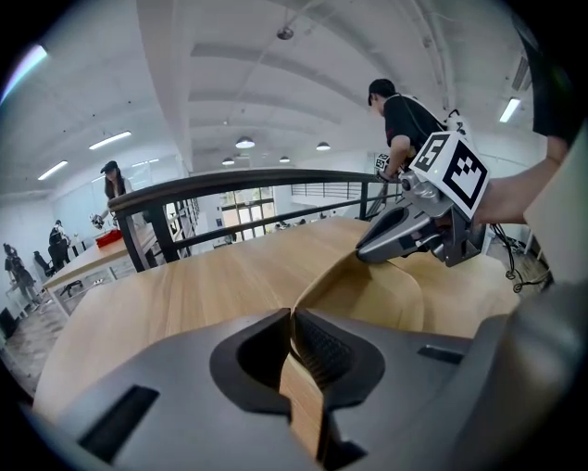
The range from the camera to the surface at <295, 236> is 0.516 m.
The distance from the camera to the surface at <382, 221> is 0.190 m.
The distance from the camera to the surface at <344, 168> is 5.871 m.
